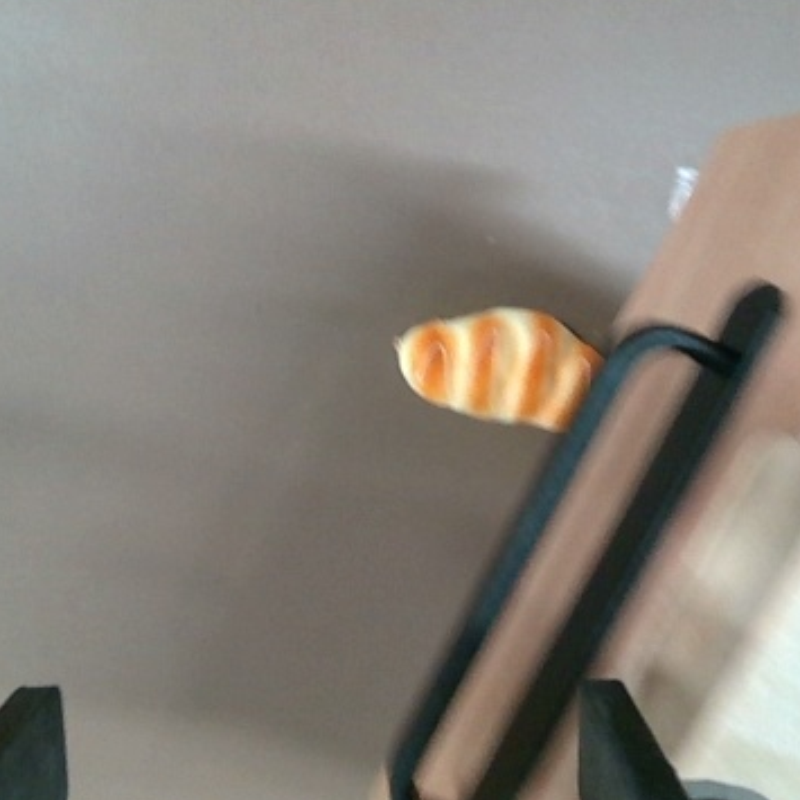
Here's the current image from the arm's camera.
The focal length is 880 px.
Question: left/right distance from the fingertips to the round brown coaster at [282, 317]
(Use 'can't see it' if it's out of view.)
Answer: can't see it

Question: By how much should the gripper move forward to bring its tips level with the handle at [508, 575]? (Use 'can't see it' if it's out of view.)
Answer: 3.0in

